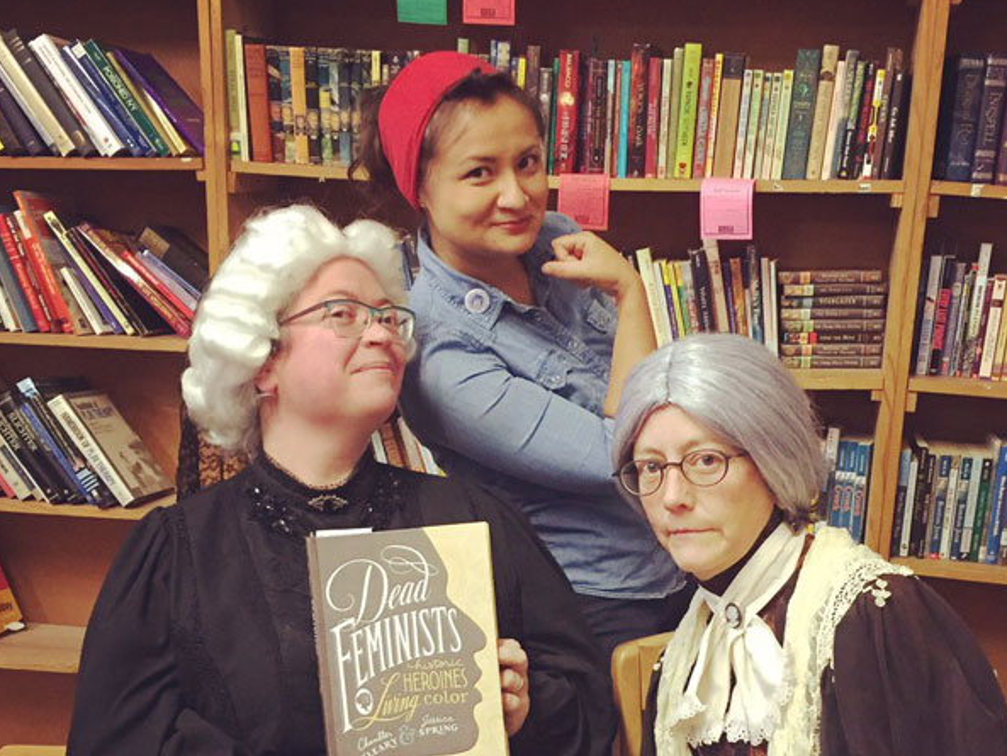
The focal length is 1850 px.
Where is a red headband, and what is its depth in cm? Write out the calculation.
Location: (418, 109)
Endpoints: (394, 180), (447, 53)
Span in the image = √((447 - 394)² + (180 - 53)²) = 138 px
Real span ≈ 15.7 cm
Distance from the camera = focal length · real span / span in the image = 1850 · 15.7 / 138 = 210.5 cm
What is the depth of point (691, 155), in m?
2.753
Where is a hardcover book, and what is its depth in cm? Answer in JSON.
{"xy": [410, 656], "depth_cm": 169.0}
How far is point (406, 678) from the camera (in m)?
1.686
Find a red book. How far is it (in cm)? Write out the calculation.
Location: (38, 253)
Endpoints: (24, 192), (68, 333)
Span in the image = √((68 - 24)² + (333 - 192)²) = 148 px
Real span ≈ 23.4 cm
Distance from the camera = focal length · real span / span in the image = 1850 · 23.4 / 148 = 292.5 cm
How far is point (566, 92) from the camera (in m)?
2.736
